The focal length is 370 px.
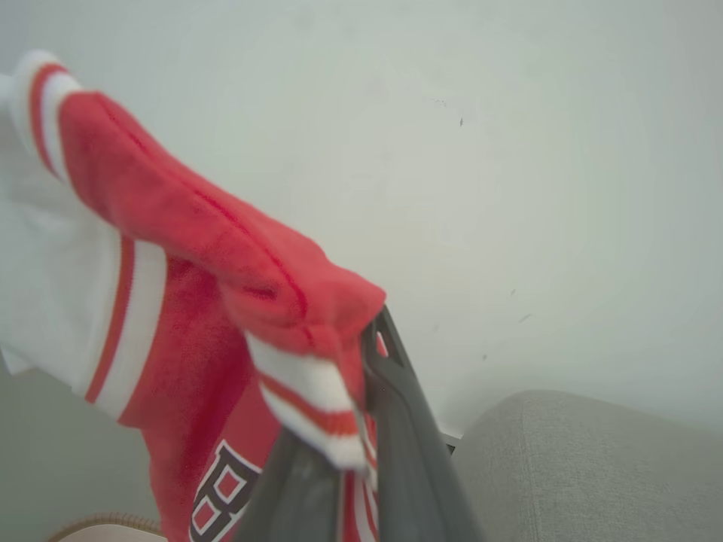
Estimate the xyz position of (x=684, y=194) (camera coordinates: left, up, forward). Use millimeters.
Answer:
(-399, 96, 433)

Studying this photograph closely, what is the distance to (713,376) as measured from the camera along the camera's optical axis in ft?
1.58

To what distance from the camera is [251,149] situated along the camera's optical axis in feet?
2.02

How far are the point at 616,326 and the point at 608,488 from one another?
28.1 cm

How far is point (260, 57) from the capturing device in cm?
56.2

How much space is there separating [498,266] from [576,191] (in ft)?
0.46

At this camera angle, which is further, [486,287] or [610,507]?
[486,287]

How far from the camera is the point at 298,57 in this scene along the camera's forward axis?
54.3 cm

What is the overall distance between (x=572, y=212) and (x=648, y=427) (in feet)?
0.91

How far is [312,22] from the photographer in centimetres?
52.1

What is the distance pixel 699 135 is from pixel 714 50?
0.293ft

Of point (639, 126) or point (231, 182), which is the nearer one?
point (639, 126)

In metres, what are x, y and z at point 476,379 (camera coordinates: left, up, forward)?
(-0.199, -0.187, 0.612)

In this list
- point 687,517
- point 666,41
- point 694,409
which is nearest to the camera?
point 687,517

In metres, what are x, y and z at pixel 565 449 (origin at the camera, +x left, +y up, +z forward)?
(-0.208, -0.181, 0.348)

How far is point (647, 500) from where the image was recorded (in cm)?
28.5

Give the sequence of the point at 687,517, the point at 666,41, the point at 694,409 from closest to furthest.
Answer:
the point at 687,517 → the point at 666,41 → the point at 694,409

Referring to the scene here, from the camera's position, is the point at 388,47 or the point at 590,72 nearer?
the point at 590,72

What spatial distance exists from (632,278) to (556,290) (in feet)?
0.32

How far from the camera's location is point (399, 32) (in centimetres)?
48.9

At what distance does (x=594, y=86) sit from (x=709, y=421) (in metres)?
0.52

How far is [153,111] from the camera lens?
0.65 m

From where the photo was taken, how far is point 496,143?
1.610 feet
